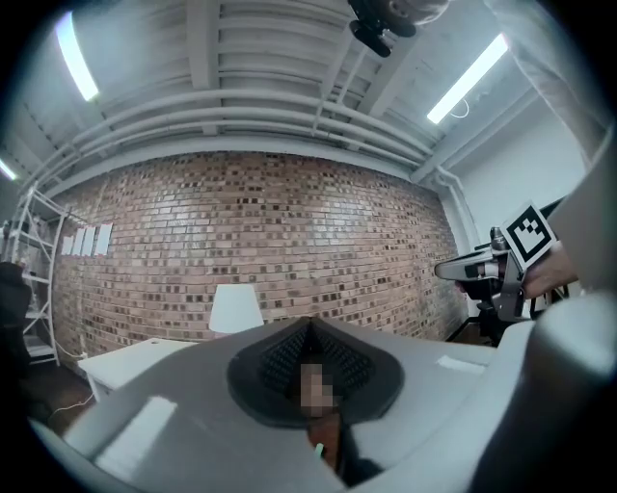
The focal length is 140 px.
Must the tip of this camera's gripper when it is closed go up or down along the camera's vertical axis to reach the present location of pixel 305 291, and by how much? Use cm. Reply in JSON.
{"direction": "down", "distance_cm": 26.7}

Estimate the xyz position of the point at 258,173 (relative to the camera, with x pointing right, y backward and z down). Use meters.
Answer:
(-0.438, -1.182, -0.649)

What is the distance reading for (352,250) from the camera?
47.33 inches

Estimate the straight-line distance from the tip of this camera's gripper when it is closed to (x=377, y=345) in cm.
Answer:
5.5

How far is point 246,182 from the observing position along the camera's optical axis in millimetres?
1125

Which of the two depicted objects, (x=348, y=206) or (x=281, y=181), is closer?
(x=281, y=181)

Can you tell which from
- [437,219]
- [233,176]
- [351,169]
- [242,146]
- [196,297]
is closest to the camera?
[196,297]

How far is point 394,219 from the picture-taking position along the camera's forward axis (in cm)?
148.4

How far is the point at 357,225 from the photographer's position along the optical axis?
1.30 m

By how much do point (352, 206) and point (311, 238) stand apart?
0.56 meters

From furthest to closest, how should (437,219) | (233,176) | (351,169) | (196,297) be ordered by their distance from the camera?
1. (437,219)
2. (351,169)
3. (233,176)
4. (196,297)

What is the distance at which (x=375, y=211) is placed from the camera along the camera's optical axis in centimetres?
142.5

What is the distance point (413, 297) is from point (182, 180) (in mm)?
2450

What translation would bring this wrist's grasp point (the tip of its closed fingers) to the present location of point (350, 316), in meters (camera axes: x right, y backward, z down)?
(0.319, -0.922, 0.489)

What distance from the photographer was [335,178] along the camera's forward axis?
1405 millimetres

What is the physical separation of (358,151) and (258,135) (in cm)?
127.1

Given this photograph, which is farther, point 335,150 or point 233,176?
point 335,150

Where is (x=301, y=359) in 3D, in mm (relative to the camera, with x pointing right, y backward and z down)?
(-5, -93, 86)

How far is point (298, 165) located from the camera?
1.33 m

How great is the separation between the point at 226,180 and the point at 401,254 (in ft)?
5.96

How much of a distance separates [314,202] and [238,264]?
799 mm

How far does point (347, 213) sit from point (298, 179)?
0.56 m

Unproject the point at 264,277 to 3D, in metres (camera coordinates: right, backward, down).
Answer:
(-0.295, -0.954, 0.216)

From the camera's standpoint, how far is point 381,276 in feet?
3.97

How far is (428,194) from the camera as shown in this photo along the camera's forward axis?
78.16 inches

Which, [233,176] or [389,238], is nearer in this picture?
[233,176]

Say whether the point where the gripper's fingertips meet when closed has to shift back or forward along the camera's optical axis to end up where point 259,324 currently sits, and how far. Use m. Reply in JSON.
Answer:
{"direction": "forward", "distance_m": 0.393}
